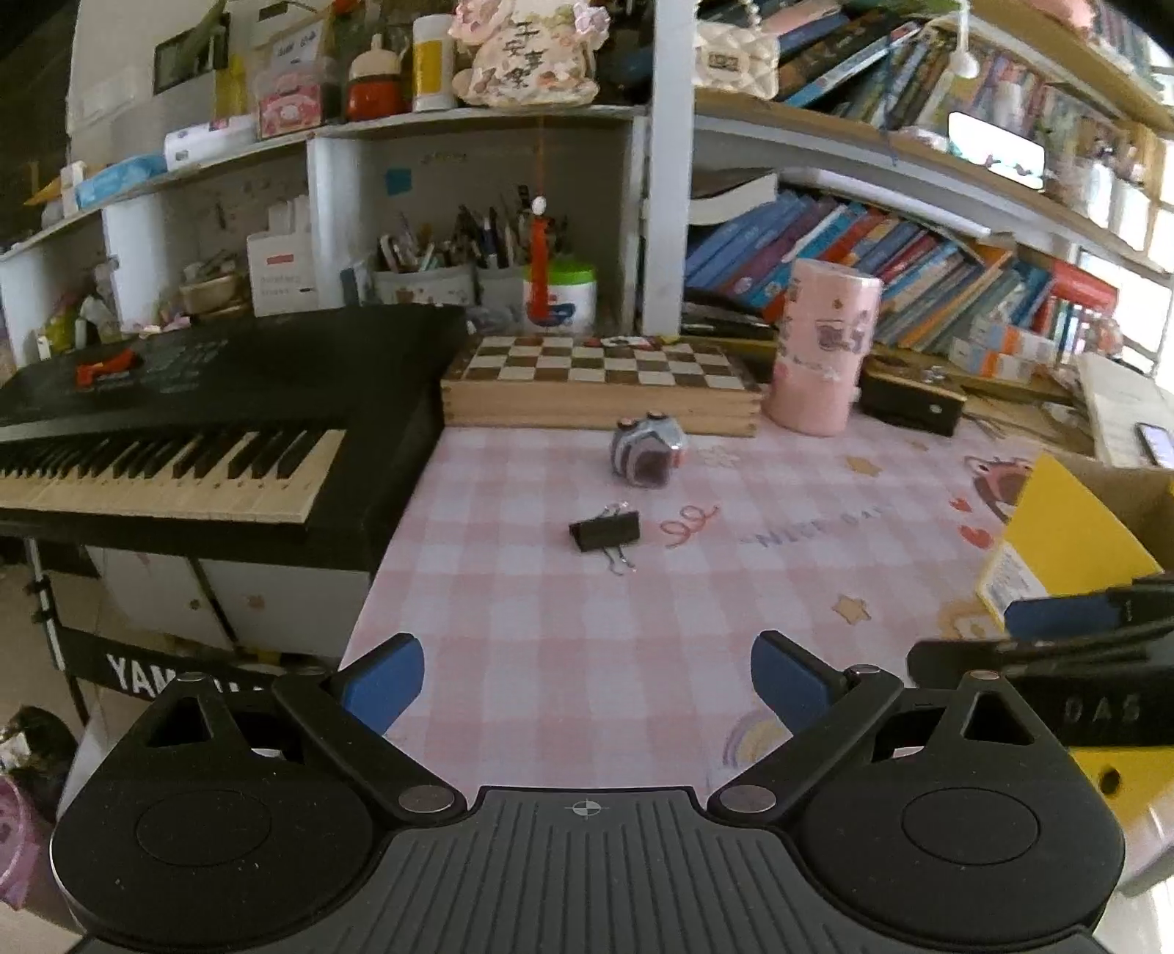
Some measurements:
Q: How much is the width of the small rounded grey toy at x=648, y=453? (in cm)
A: 5.4 centimetres.
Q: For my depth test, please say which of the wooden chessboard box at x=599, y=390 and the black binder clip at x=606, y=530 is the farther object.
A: The wooden chessboard box.
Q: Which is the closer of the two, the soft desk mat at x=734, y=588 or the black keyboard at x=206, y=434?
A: The soft desk mat.
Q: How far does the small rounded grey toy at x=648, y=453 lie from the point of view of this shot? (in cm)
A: 39.5 centimetres.
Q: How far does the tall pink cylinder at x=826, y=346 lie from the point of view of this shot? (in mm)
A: 452 millimetres.
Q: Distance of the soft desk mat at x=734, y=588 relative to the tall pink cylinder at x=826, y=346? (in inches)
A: 10.4 inches.
